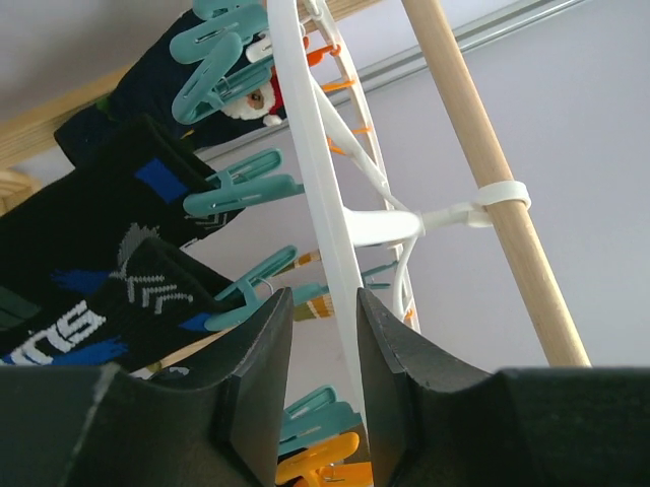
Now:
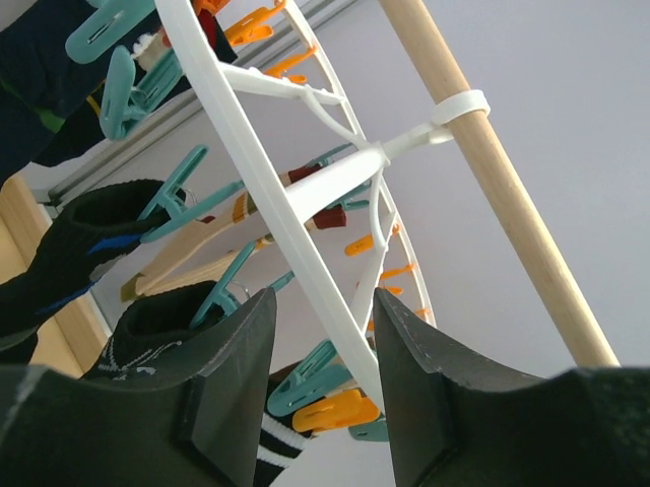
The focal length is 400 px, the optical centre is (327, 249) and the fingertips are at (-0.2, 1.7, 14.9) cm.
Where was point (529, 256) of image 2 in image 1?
[553, 343]
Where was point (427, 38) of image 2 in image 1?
[479, 126]
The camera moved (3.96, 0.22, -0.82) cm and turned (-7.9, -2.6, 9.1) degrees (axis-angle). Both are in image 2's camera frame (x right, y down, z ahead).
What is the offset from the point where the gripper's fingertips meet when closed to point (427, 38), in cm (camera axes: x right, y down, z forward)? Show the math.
Same point in image 1: (479, 126)
Lens distortion: small
Without the rotation = (479, 126) rotated by (7.9, 2.6, -9.1) degrees = (482, 33)
Shift in x = 482 - 427 = 55 px
Pixels from centre = 482 - 327 = 155 px
Depth = (focal length * move right - pixels from centre * move ahead) / shift = (400 * 3.96 - 155 * (-0.82)) / 55 = (1584 - (-127.1)) / 55 = 1711.1 / 55 = 31.1 cm
Right of the camera: about 7.9 cm
Down from the camera: about -16.7 cm
Offset = (right, down, depth) - fingertips = (7.9, -16.7, 31.1) - (-0.2, 1.7, 14.9) = (8.1, -18.4, 16.2) cm
Between the fingers? no
